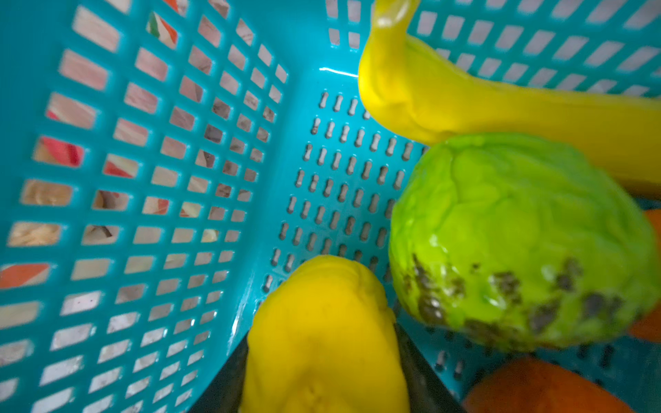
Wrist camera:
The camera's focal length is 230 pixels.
From the lens, point <313, 185> is about 13.6 centimetres away.
Between point <103, 129> and point <281, 251>, the nearer to the camera turns out to be point <103, 129>.
Comparing point <453, 343> and point <500, 224>, the more distant object is point <453, 343>.
A straight line from point <313, 185> to point <281, 219> would be 2.7 centimetres long.
